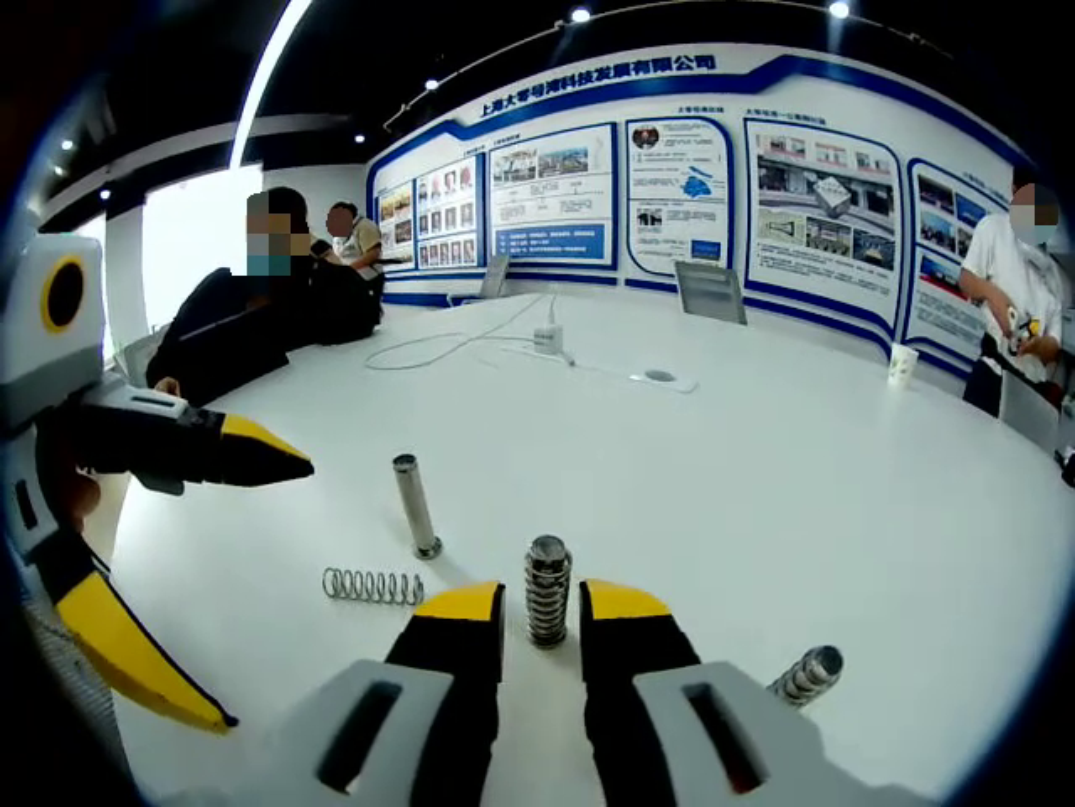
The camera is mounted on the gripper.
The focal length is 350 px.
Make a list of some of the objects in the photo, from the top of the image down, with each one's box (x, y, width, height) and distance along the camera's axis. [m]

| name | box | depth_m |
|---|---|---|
| white power adapter | [532, 324, 31, 32] | 0.481 |
| metal pin | [393, 454, 49, 106] | 0.169 |
| metal spring | [524, 535, 49, 112] | 0.104 |
| metal spring | [322, 567, 103, 38] | 0.142 |

